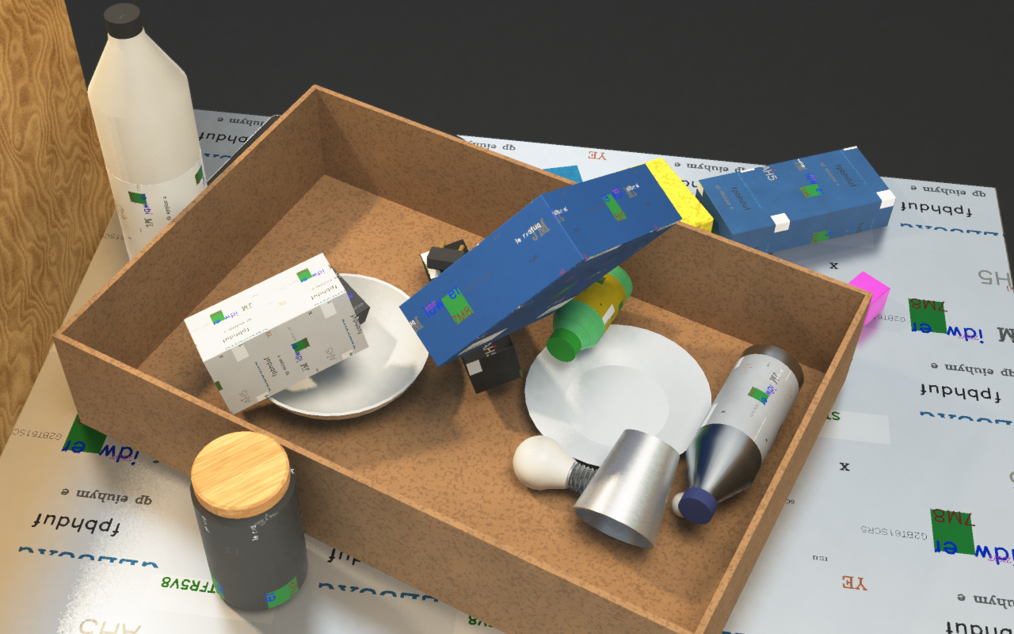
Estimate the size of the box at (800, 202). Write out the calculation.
Physical size ~ 19.3 cm
Edges: (713, 221), (885, 184)
Size in the image = sqrt((885 - 713)**2 + (221 - 184)**2) = 176 px
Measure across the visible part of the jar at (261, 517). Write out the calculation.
Physical size ~ 7.7 cm
Edges: (201, 533), (299, 508)
Size in the image = sqrt((299 - 201)**2 + (533 - 508)**2) = 101 px
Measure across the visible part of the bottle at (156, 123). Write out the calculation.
Physical size ~ 8.6 cm
Edges: (99, 138), (193, 114)
Size in the image = sqrt((193 - 99)**2 + (138 - 114)**2) = 97 px
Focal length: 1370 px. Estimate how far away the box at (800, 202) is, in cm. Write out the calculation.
Depth = focal length * physical size / size in the image = 1370 * 19.3 / 176 = 150.2 cm
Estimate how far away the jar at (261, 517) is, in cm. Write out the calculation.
Depth = focal length * physical size / size in the image = 1370 * 7.7 / 101 = 104.4 cm
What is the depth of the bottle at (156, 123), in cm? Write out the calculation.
Depth = focal length * physical size / size in the image = 1370 * 8.6 / 97 = 121.5 cm
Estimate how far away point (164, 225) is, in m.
1.289
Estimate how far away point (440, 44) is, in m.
3.032
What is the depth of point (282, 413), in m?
1.268
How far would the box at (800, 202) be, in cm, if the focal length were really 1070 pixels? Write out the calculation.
Depth = focal length * physical size / size in the image = 1070 * 19.3 / 176 = 117.3 cm
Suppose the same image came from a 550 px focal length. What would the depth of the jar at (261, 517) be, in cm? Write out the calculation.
Depth = focal length * physical size / size in the image = 550 * 7.7 / 101 = 41.9 cm
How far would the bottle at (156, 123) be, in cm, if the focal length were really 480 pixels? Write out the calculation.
Depth = focal length * physical size / size in the image = 480 * 8.6 / 97 = 42.6 cm
